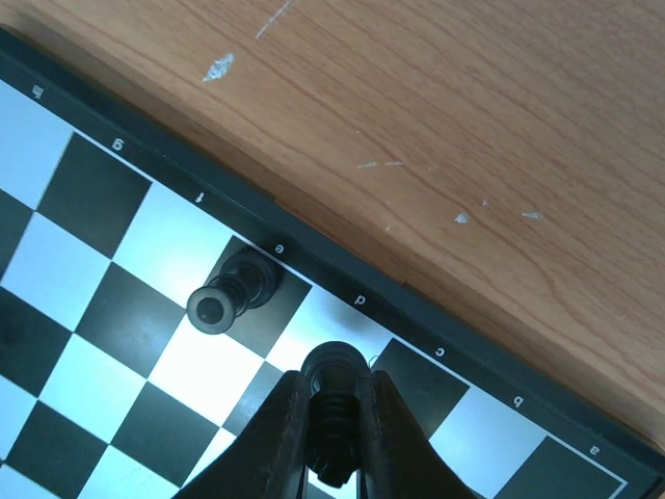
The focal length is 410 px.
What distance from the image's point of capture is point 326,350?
109 millimetres

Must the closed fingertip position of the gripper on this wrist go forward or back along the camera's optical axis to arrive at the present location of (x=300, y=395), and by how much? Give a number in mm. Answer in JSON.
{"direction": "back", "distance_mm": 18}

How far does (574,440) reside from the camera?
0.449ft

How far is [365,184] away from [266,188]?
0.036 m

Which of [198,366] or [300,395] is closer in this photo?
[300,395]

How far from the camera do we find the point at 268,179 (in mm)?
147

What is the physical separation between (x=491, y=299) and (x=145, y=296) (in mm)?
123

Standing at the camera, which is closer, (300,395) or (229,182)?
(300,395)

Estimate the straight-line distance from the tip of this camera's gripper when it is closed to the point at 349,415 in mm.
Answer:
13

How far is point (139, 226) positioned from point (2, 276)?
5.6 cm

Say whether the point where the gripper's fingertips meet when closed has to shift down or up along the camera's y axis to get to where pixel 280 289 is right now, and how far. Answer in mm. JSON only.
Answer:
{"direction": "up", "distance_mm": 20}

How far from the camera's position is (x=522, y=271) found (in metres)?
0.145

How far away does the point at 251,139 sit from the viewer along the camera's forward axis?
14.5 cm

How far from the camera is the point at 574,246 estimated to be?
0.468 feet

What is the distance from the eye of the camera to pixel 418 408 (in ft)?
0.456

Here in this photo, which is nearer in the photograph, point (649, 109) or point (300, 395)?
point (300, 395)

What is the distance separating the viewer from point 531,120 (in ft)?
0.449

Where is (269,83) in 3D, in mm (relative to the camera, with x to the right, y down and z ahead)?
(-22, -58, 142)

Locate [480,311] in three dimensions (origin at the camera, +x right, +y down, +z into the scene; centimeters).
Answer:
(5.4, 2.3, 14.9)

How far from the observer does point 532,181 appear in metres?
0.140

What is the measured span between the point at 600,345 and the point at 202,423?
0.148m

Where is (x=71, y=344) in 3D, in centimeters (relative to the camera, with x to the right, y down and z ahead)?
(-9.5, 3.5, 14.6)

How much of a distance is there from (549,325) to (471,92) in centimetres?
8.8

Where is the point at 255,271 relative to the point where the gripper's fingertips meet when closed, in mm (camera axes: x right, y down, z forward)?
(-25, -27, 29)

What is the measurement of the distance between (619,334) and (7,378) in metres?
0.226
